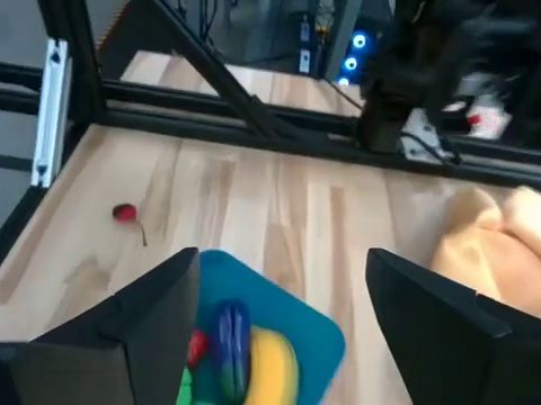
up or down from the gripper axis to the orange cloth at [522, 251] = Down.
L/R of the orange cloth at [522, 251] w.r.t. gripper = Right.
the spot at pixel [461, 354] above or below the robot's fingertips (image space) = Below.
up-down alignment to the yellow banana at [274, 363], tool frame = Down by 5.9 inches.
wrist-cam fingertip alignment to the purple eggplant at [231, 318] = Left by 1.2 inches and down by 5.0 inches.
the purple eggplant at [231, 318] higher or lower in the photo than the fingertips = Lower.
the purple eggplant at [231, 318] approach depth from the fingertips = 5.3 inches.
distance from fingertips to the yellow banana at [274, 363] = 7.4 inches.
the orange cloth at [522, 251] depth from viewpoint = 14.4 inches.
